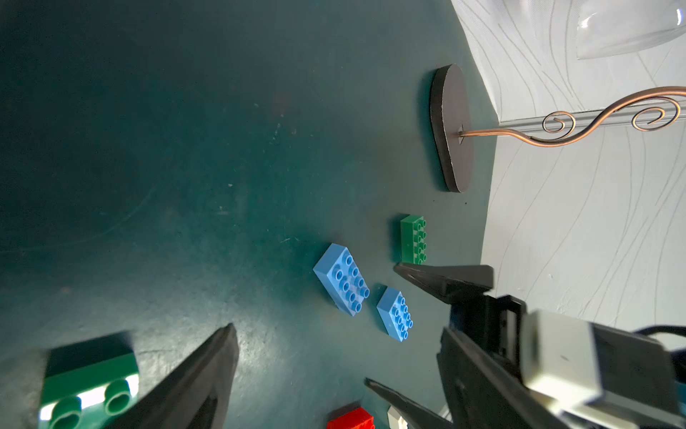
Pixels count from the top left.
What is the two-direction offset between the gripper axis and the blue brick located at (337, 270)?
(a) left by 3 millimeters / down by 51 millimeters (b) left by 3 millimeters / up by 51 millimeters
(a) left by 3 millimeters / down by 51 millimeters
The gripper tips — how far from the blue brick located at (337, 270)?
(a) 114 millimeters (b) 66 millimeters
(a) 114 millimeters
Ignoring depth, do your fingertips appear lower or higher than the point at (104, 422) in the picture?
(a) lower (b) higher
(b) higher
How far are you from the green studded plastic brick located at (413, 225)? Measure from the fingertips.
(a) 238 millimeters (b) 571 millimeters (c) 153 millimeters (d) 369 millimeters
(a) 238 millimeters
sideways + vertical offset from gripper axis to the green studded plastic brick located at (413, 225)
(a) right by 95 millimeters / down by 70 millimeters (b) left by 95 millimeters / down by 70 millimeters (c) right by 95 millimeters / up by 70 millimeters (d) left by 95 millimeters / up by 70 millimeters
(a) right by 95 millimeters / down by 70 millimeters
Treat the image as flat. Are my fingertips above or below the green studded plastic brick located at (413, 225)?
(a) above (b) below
(b) below
